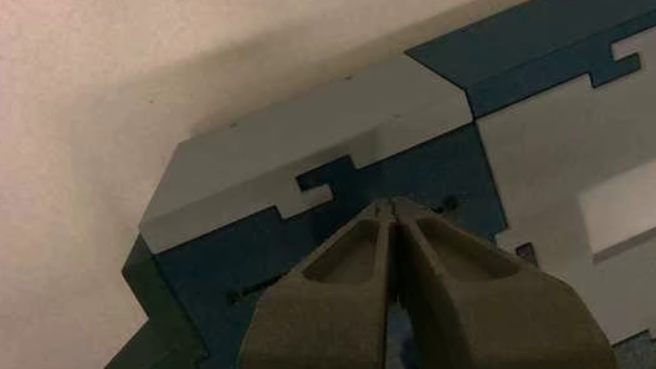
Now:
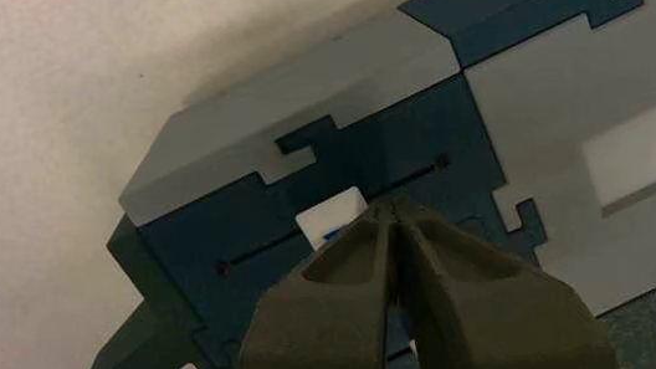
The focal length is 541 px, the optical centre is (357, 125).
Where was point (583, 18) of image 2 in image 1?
[586, 77]
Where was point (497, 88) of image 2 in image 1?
[505, 138]
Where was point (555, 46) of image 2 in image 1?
[560, 102]
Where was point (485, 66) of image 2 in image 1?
[495, 117]
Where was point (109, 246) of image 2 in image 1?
[124, 273]
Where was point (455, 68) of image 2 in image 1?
[468, 118]
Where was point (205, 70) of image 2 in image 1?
[214, 100]
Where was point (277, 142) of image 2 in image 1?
[297, 179]
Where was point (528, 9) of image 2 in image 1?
[537, 67]
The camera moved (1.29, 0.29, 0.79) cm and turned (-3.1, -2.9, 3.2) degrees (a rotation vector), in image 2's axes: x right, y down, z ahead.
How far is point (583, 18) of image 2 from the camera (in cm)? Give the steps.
In image 1: (586, 77)
Lens distortion: small
With the camera's turn undone = (586, 77) rotated by (3.1, 2.9, -3.2) degrees = (617, 32)
Parallax in x = 617 - 583 = 34 px
Pixels from centre = 617 - 357 = 260 px
Depth = (focal length × move right - pixels from centre × move ahead) / parallax = (541 × 1.29 - 260 × 0.79) / 34 = (697.89 - 205.4) / 34 = 492.49 / 34 = 14.5 cm
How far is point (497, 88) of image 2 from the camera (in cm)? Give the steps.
In image 1: (505, 138)
Lens distortion: small
With the camera's turn undone = (505, 138) rotated by (3.1, 2.9, -3.2) degrees = (535, 100)
Parallax in x = 535 - 497 = 38 px
Pixels from centre = 535 - 357 = 178 px
Depth = (focal length × move right - pixels from centre × move ahead) / parallax = (541 × 1.29 - 178 × 0.79) / 38 = (697.89 - 140.62) / 38 = 557.27 / 38 = 14.7 cm
